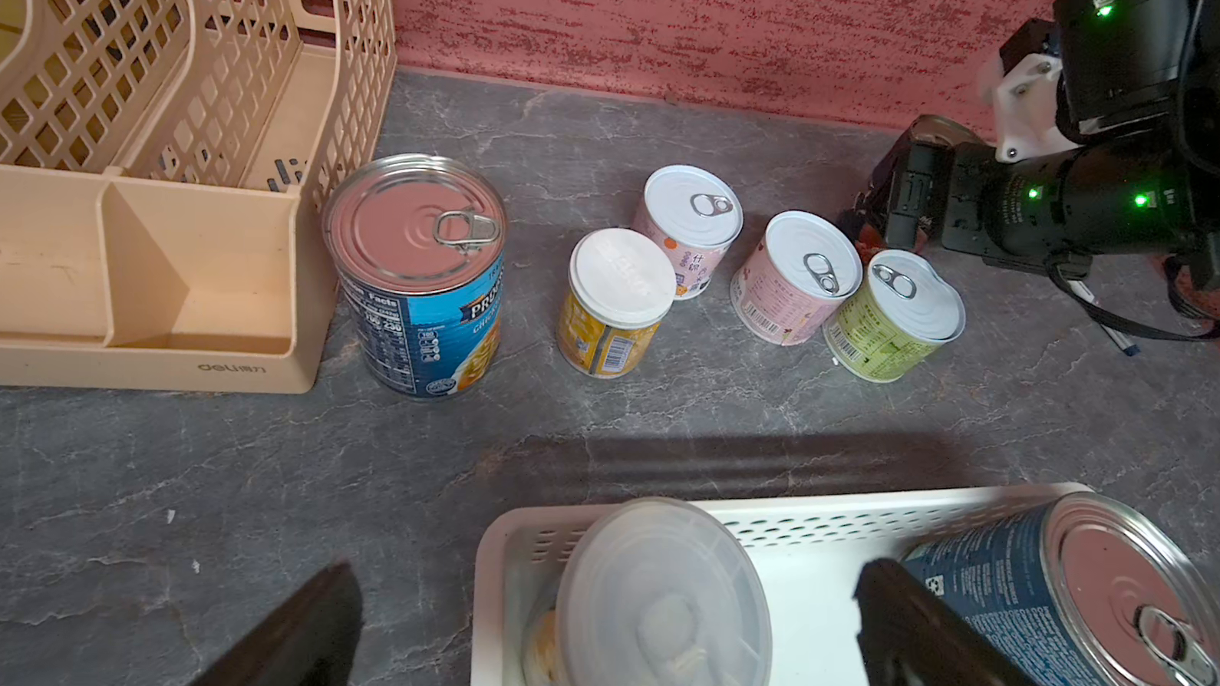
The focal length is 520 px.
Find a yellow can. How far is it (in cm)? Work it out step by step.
Location: (621, 273)
Endpoints: (602, 377), (631, 231)
Apparent span = √((631 − 602)² + (377 − 231)²) = 149 px
Physical span ≈ 9.3 cm
Depth = focal length × physical span / apparent span = 520 × 9.3 / 149 = 32.5 cm
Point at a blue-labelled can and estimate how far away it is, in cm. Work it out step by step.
Location: (416, 212)
Endpoints: (392, 156), (468, 386)
Apparent span = √((468 − 392)² + (386 − 156)²) = 242 px
Physical span ≈ 12.9 cm
Depth = focal length × physical span / apparent span = 520 × 12.9 / 242 = 27.7 cm
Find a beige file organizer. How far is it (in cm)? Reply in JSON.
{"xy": [109, 251], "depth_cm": 24.9}
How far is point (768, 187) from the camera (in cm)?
50.3
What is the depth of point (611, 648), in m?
0.145
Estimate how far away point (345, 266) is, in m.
0.236
